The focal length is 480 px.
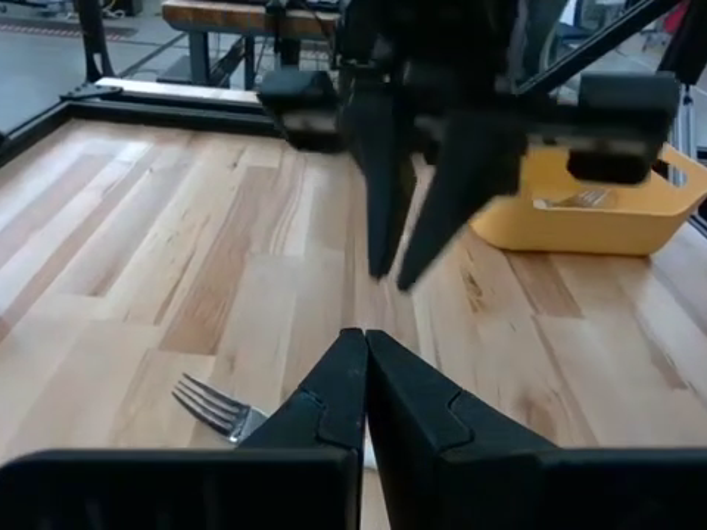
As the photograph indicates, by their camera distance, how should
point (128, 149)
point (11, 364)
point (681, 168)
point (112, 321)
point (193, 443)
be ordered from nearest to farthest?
point (193, 443) → point (11, 364) → point (112, 321) → point (681, 168) → point (128, 149)

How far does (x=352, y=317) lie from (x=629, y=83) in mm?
218

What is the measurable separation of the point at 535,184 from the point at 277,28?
125.2 centimetres

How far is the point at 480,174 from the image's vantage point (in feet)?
0.69

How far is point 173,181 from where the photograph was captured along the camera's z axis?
1.570 feet

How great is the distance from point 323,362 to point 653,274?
1.450 ft

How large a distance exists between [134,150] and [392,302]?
36.4 cm

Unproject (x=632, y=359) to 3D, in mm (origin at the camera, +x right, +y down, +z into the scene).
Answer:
(193, 66, 341)

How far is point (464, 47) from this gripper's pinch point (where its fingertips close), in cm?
15.5

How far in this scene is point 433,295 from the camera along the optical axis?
0.38 metres

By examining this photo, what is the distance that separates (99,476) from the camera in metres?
0.03

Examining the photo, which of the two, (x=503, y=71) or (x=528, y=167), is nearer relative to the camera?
(x=503, y=71)

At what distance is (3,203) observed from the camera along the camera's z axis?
410 millimetres

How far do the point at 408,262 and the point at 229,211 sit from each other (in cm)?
28.3

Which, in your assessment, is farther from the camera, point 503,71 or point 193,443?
point 193,443

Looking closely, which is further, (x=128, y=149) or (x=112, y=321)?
(x=128, y=149)

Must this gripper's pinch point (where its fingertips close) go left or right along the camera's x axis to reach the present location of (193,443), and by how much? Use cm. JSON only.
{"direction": "left", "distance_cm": 8.7}

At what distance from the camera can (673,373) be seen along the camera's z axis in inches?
13.16

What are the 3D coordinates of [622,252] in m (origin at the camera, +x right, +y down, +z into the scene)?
(0.244, -0.011, 0.448)

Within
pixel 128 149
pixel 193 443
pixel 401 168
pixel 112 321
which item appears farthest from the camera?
pixel 128 149

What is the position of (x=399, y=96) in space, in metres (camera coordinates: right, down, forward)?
(0.020, -0.076, 0.216)

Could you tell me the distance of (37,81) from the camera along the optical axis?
10.642 ft

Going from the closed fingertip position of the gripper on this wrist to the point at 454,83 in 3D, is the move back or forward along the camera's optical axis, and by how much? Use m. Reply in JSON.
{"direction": "forward", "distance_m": 0.101}

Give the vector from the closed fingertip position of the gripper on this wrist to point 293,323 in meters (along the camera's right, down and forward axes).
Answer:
(-0.045, 0.021, 0.220)

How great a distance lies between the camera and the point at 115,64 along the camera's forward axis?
344.7 centimetres

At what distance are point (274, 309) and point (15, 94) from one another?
3619 mm

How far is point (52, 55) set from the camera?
382.5 centimetres
